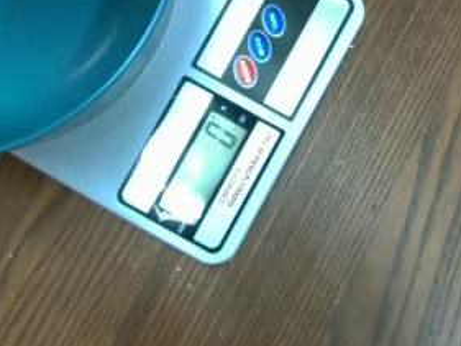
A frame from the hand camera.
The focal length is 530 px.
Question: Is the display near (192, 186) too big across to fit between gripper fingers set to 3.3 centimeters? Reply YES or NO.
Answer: NO

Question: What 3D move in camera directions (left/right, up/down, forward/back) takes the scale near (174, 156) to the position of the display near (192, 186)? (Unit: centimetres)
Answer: right by 0.9 centimeters, down by 1.4 centimeters, back by 0.0 centimeters

